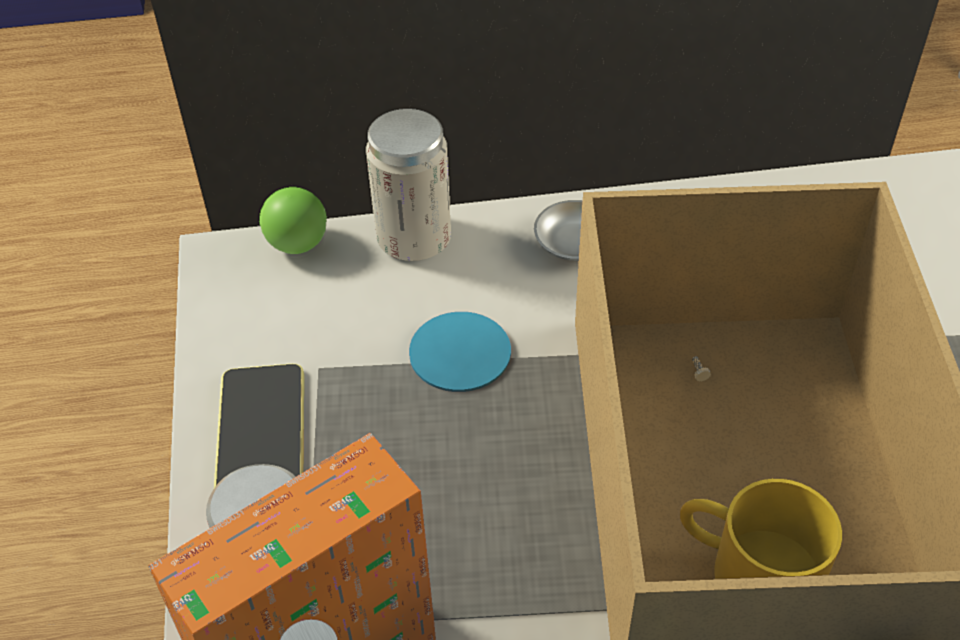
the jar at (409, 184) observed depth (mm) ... 1111
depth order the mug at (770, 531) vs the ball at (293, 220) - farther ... ball
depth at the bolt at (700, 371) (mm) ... 1073
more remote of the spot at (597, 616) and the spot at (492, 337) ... spot at (492, 337)
